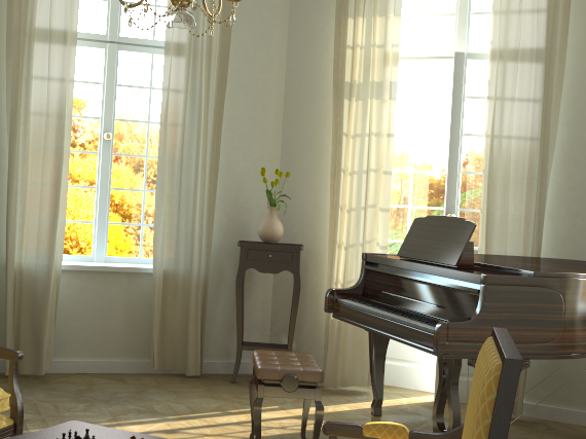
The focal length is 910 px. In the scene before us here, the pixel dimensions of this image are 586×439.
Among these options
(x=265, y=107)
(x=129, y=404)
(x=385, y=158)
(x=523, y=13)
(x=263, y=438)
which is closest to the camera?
(x=263, y=438)

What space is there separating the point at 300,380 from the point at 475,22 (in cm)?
367

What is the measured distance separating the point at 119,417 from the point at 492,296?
102 inches

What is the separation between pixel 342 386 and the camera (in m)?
7.33

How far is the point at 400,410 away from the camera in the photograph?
6730 mm

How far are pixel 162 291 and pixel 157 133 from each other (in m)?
1.36

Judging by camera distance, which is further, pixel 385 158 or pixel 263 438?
pixel 385 158

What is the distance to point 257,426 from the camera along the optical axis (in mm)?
5008

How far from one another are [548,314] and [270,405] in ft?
7.90

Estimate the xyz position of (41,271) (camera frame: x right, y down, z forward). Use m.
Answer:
(-1.91, 0.40, 6.82)

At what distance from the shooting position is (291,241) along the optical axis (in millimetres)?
7670

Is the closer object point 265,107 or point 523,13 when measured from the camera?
point 523,13

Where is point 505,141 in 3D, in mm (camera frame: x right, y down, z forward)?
(1537, -571, 6749)

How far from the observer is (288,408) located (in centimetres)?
652

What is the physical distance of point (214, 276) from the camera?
7562 millimetres

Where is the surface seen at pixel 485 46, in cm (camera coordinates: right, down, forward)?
(152, -137, 732)

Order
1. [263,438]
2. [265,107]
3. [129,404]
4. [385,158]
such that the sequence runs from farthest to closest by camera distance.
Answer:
[265,107] → [385,158] → [129,404] → [263,438]

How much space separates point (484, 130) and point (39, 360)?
3.83 m

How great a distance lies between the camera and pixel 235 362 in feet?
23.9

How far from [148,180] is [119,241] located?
57cm

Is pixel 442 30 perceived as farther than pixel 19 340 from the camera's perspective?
Yes

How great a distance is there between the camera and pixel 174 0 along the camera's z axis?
3545 mm

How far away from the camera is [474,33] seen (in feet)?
24.2
